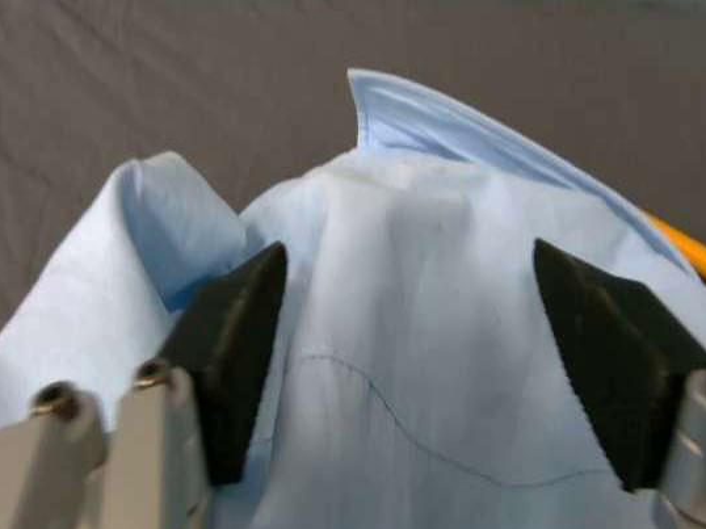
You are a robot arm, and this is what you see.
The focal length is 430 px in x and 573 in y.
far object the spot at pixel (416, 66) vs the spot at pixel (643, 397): spot at pixel (416, 66)
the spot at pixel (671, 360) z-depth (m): 0.084
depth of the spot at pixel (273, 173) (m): 0.264
